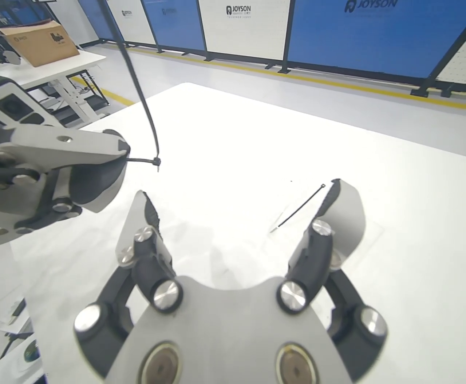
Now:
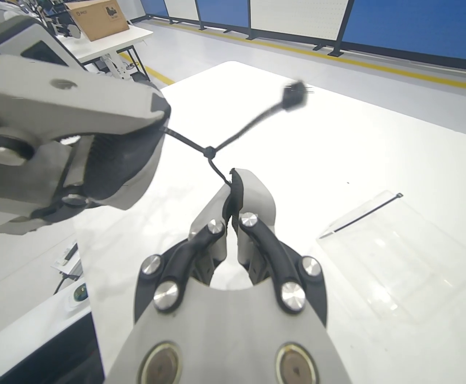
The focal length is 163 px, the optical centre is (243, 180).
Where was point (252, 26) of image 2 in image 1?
[208, 49]
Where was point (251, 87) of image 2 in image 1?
[206, 105]
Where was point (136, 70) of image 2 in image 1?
[92, 93]
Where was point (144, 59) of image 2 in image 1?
[100, 82]
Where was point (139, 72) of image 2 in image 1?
[95, 95]
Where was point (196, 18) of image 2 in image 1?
[153, 42]
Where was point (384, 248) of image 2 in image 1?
hidden
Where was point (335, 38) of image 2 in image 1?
[281, 58]
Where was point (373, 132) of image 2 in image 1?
[310, 136]
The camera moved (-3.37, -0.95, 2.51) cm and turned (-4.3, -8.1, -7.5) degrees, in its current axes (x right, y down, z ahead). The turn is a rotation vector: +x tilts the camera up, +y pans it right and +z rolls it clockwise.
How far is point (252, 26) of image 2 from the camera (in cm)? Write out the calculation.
Same point in image 1: (208, 49)
Lens distortion: small
Corrected for the turn = (208, 49) rotated by (4.3, 8.1, 7.5) degrees = (249, 27)
Disparity in x = 249 - 252 = -3 px, too small to triangulate
Depth by eye ~ 230.9 cm
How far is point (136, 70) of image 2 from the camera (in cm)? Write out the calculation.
Same point in image 1: (92, 93)
Lens distortion: small
Corrected for the turn = (92, 93) rotated by (4.3, 8.1, 7.5) degrees = (137, 70)
Disparity in x = 137 - 136 = 1 px, too small to triangulate
Depth by eye ~ 215.3 cm
